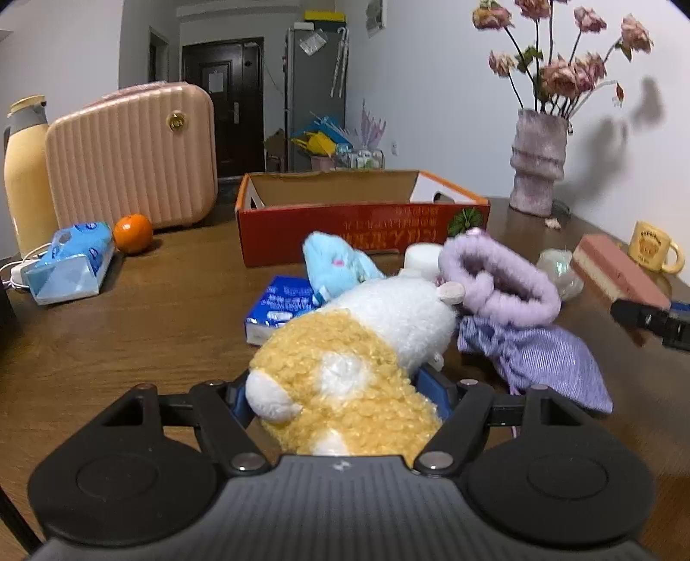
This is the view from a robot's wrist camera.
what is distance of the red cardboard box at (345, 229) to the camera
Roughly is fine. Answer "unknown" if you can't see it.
About 0.37 m.
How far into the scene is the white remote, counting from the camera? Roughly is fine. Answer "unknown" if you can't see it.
unknown
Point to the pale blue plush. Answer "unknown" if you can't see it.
(337, 266)
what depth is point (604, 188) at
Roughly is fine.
About 0.60 m.
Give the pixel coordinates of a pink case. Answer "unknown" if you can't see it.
(134, 160)
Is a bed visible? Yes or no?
No.
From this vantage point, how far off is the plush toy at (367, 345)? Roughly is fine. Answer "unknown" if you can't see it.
About 0.12 m.
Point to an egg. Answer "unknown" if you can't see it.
unknown
